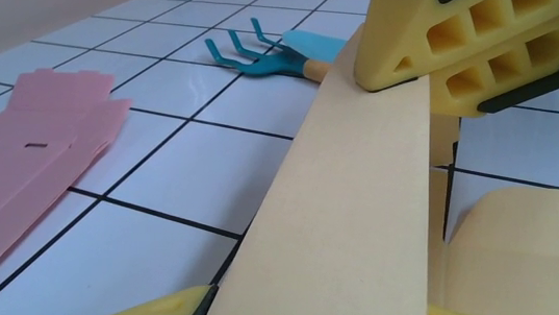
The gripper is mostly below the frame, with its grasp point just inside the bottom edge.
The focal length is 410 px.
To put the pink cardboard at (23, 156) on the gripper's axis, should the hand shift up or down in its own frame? down
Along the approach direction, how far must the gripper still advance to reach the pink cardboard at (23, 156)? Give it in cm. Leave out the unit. 19.2
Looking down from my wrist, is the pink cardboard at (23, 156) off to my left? yes
